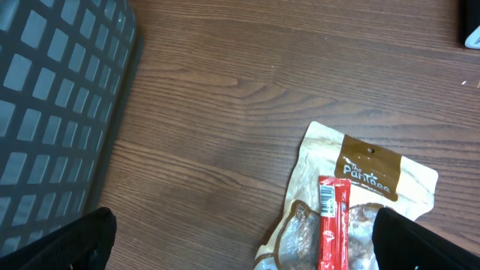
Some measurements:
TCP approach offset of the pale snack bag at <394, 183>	14.7 centimetres
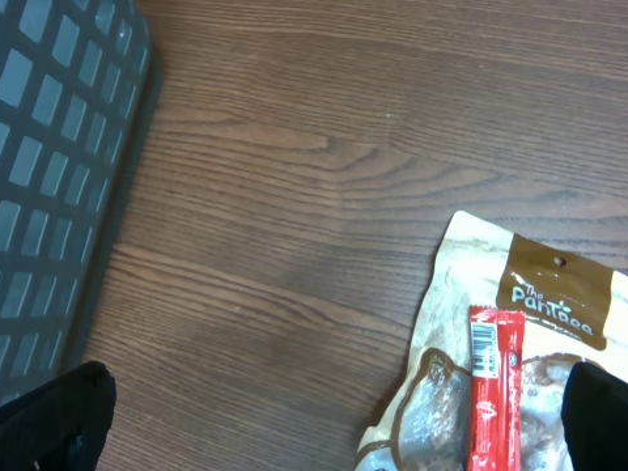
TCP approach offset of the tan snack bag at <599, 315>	15.1 centimetres
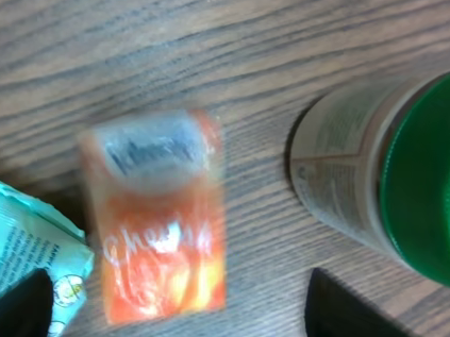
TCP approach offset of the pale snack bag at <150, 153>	4.1 centimetres
